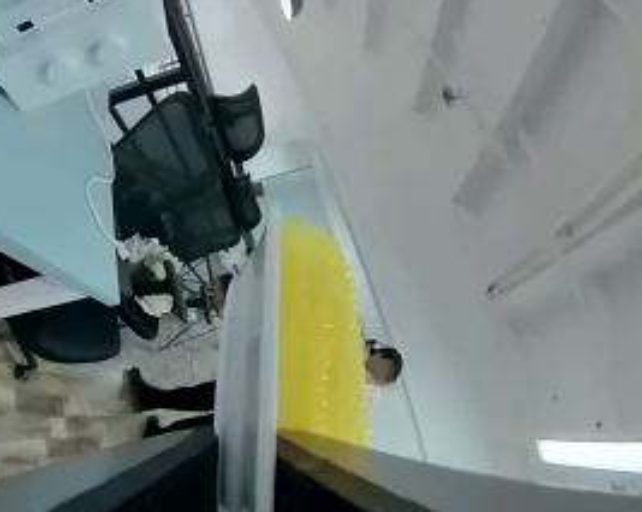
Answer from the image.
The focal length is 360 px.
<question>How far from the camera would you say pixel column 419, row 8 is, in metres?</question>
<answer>I'd say 3.893 m.</answer>
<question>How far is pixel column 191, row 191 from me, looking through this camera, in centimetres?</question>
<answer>Looks like 134.7 cm.</answer>
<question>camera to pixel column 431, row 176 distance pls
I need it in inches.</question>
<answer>Pixel column 431, row 176 sits about 194.2 in away.</answer>
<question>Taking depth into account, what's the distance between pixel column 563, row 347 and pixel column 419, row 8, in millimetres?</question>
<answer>Close to 3891 mm.</answer>
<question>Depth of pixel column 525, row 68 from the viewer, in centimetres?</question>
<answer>It's about 271.7 cm away.</answer>
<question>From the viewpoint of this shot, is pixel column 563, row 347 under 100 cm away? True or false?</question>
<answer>False</answer>
